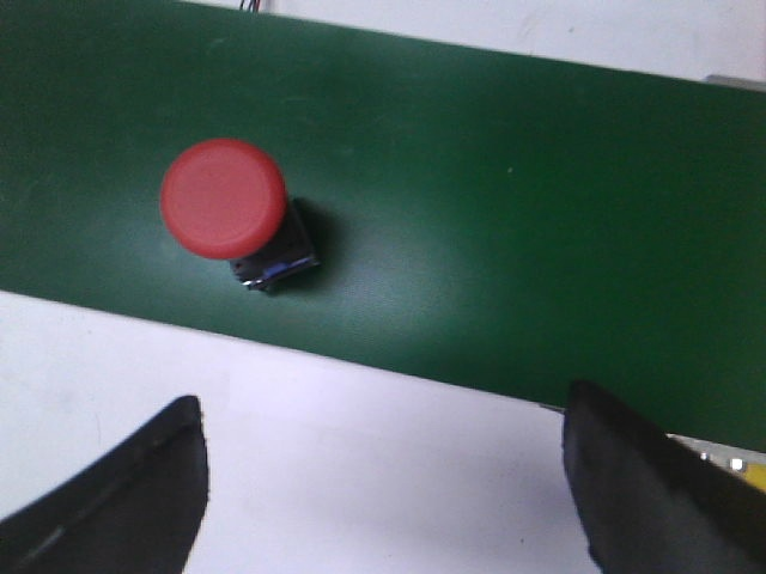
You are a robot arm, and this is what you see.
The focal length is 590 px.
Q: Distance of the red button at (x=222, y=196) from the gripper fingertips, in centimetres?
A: 9.9
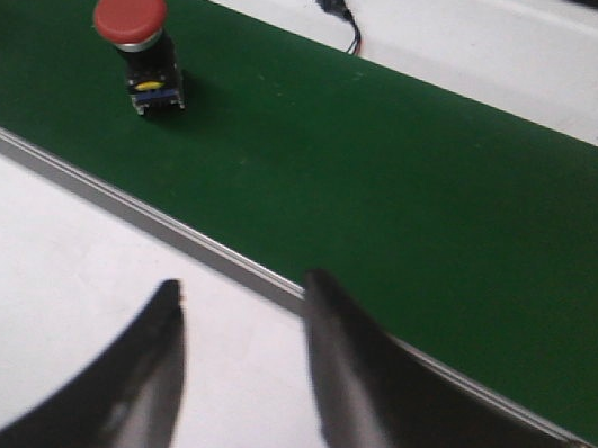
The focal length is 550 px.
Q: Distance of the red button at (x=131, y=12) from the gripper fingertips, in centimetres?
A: 18.9
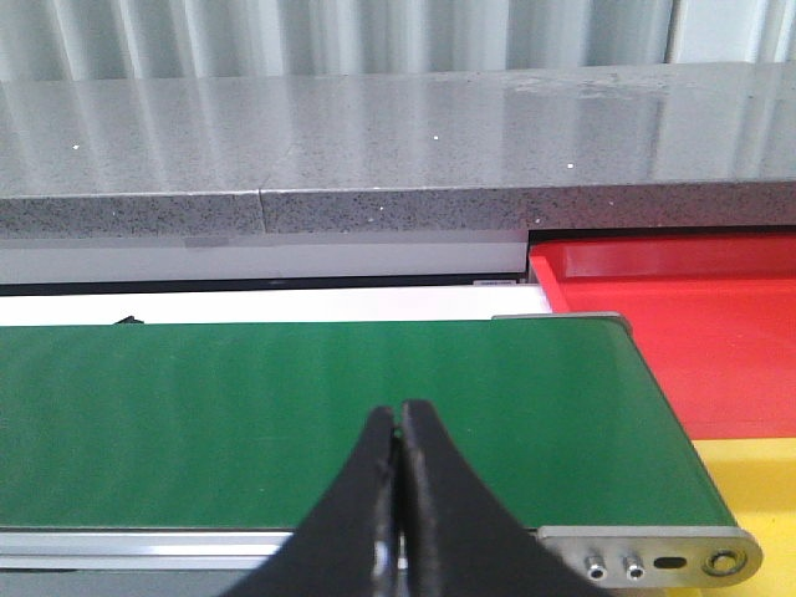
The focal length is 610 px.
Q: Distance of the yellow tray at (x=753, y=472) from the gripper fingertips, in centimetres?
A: 27.1
